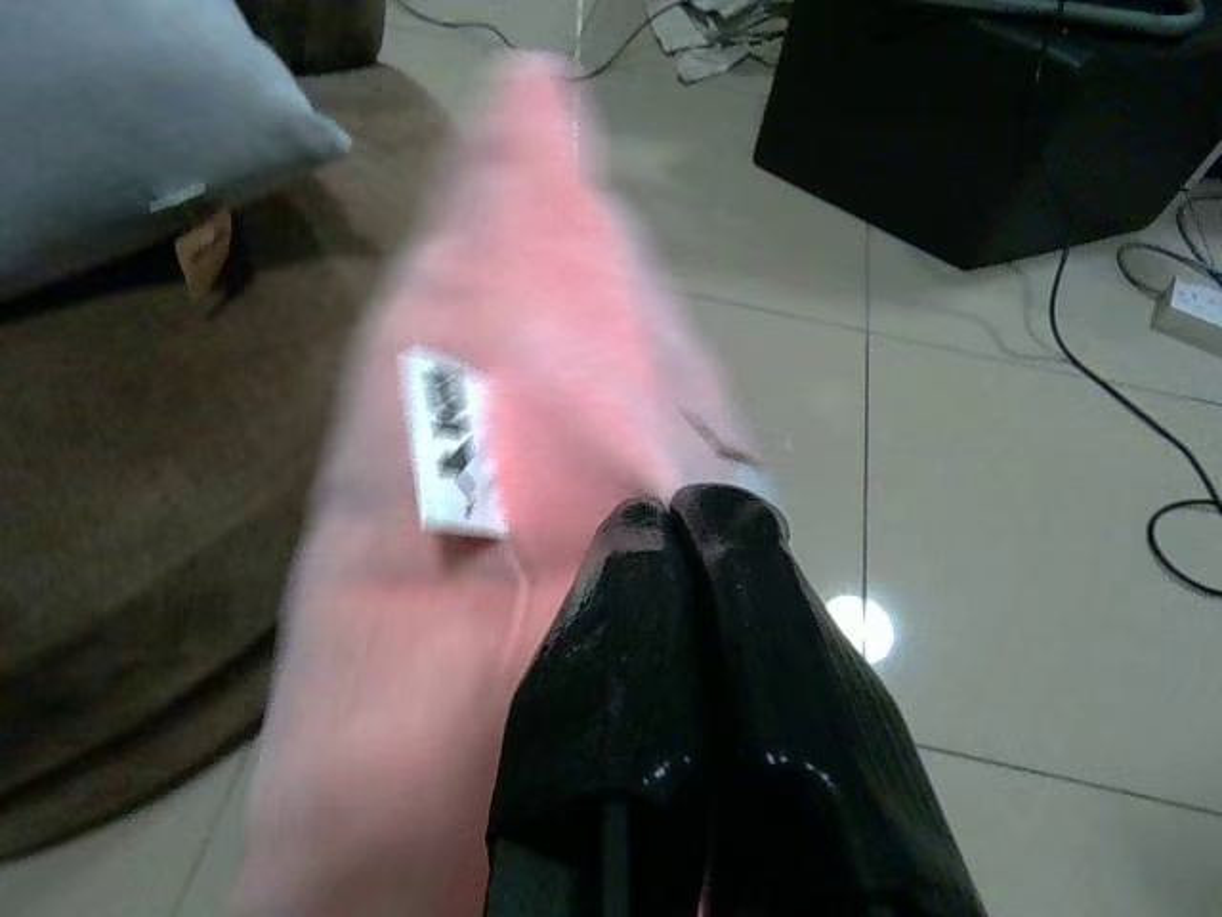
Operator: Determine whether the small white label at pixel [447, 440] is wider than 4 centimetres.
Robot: Nope.
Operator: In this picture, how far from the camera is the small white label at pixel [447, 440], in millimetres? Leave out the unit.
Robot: 132
